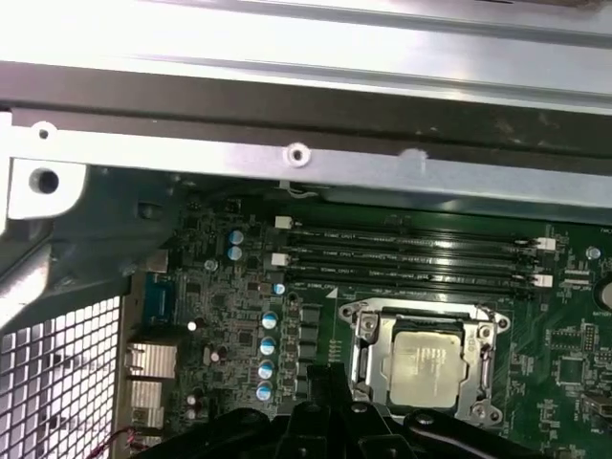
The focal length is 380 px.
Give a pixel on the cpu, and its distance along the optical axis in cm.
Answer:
(428, 372), 21.7 cm

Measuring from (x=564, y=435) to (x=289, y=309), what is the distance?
0.603 feet

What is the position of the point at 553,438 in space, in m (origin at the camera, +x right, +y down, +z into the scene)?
(0.151, 0.124, 0.227)

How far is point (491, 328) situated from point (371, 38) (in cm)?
19.7

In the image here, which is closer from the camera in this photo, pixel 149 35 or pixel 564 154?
pixel 564 154

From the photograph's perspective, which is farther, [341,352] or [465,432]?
[341,352]

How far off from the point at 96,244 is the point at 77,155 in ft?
0.152

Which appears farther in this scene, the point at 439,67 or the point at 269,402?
the point at 439,67

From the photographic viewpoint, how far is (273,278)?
0.206 meters

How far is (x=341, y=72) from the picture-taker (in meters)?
0.249

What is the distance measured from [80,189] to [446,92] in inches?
9.44

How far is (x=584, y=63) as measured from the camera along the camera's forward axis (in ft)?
0.826

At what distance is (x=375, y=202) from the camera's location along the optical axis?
0.211 meters

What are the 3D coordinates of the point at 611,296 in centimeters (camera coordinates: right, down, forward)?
(18.1, 3.7, 22.1)

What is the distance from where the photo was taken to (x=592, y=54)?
9.91 inches

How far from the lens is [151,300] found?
0.697 feet

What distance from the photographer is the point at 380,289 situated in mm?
224

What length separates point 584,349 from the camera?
22.7cm
